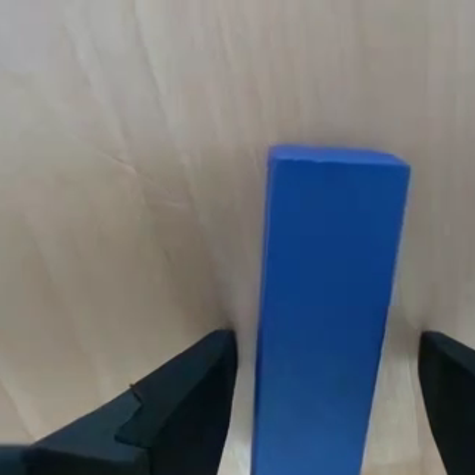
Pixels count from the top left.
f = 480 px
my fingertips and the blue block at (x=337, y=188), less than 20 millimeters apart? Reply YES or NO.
NO
